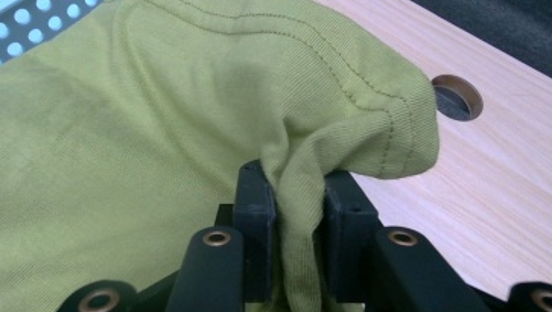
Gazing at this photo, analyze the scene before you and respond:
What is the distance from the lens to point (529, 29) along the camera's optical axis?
130.7 centimetres

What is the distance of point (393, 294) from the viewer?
0.197 ft

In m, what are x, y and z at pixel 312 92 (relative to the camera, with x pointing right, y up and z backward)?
(0.010, 0.017, -0.089)

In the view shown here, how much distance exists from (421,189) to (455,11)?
1336mm

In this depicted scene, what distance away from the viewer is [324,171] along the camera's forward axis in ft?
0.286

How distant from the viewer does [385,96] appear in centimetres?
9.1

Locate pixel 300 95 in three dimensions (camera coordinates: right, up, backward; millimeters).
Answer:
(6, 16, -88)

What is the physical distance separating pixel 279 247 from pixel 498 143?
271mm

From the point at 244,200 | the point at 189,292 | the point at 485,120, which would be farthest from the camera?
the point at 485,120

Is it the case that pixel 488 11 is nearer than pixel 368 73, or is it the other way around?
pixel 368 73

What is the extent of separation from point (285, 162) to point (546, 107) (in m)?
0.327

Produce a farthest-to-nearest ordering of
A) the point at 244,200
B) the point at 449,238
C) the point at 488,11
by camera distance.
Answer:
1. the point at 488,11
2. the point at 449,238
3. the point at 244,200

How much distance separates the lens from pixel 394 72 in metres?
0.094

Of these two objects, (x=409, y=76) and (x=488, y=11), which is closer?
(x=409, y=76)

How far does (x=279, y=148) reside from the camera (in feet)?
0.282

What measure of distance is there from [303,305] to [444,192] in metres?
0.212

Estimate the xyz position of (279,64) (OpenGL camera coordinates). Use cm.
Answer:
(0.1, 2.4, -8.9)

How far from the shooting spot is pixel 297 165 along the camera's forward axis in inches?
3.23

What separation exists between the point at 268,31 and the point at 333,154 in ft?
0.136

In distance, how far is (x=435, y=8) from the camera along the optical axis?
4.283ft

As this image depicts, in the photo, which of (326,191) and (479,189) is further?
(479,189)

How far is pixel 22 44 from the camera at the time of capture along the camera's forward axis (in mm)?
204

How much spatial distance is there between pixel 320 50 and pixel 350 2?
10.93 inches
